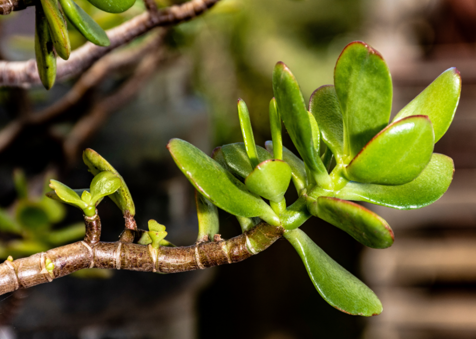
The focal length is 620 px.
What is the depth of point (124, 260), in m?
0.191
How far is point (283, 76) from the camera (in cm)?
17.1
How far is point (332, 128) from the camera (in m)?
0.221
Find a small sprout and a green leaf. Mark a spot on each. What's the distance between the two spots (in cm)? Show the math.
Small sprout: at (86, 197), depth ≈ 18.9 cm
Green leaf: at (297, 120), depth ≈ 17.9 cm
Difference in the image plane ≈ 6.8 cm
Depth difference = 18.9 − 17.9 = 1.0 cm
Distance = √(difference in the image plane² + depth difference²) = √(6.8² + 1.0²) = 6.9 cm
